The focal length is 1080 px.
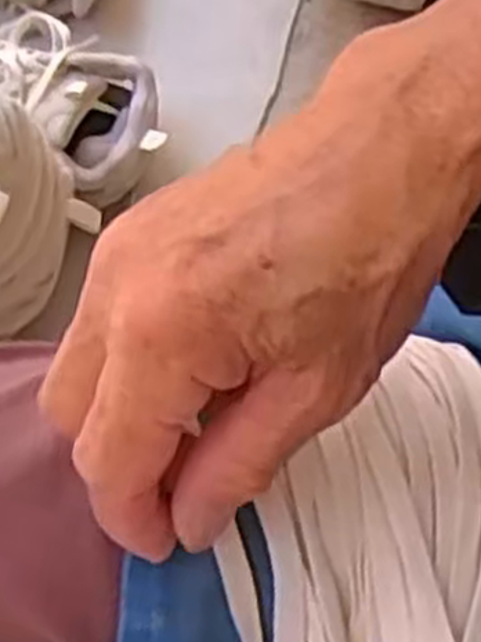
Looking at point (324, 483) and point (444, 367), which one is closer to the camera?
point (324, 483)

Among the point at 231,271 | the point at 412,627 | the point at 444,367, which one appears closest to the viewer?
the point at 231,271

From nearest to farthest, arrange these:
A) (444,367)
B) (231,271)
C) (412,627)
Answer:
(231,271) < (412,627) < (444,367)

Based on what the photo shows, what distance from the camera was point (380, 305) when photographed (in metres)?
0.245

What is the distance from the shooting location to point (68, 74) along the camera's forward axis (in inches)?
31.70

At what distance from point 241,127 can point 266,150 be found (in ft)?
2.204

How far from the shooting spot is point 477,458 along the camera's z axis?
1.064 ft

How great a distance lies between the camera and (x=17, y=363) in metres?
0.328

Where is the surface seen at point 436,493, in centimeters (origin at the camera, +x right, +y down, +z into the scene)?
(5.4, 4.8, 30.9)

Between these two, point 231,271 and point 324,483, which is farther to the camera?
point 324,483

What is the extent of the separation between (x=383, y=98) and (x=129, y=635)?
0.155 m

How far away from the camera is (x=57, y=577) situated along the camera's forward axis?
285 mm

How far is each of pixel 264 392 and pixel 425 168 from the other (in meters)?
0.063

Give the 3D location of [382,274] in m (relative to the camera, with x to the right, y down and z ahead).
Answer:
(0.031, -0.010, 0.242)

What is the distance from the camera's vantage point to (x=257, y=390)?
10.13 inches

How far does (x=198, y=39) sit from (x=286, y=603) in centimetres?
76.2

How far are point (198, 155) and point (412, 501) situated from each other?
624mm

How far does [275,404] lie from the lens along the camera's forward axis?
25.6 cm

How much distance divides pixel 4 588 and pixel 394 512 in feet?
0.351

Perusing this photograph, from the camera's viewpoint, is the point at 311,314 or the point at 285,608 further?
the point at 285,608

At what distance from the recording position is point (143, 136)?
2.634ft

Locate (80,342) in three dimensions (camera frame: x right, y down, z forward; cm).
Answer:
(-3.9, 0.5, 26.2)

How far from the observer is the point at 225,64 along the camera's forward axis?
0.970m
